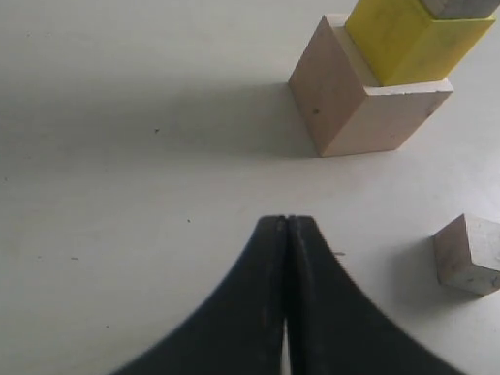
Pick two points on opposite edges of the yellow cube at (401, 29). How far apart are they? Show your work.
Real size ≈ 8.0 cm
Edge pixels: (357, 4), (458, 62)
Apparent size = √((458 − 357)² + (62 − 4)²) = 116 px
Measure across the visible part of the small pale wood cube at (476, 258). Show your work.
Real size ≈ 5.7 cm
Edge pixels: (471, 216), (482, 294)
Apparent size = √((482 − 471)² + (294 − 216)²) = 79 px
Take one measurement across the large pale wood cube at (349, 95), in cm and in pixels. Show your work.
Real size ≈ 10.7 cm
Edge pixels: (298, 62), (410, 134)
Apparent size = √((410 − 298)² + (134 − 62)²) = 133 px
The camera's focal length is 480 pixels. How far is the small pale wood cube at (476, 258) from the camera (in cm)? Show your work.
Distance from the camera = focal length × real size ÷ apparent size = 480 × 5.7 ÷ 79 = 34.6 cm
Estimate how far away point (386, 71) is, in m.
0.319
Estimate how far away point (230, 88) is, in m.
0.382
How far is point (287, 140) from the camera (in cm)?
37.2
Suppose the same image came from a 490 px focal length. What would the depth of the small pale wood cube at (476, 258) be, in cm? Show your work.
Distance from the camera = focal length × real size ÷ apparent size = 490 × 5.7 ÷ 79 = 35.4 cm
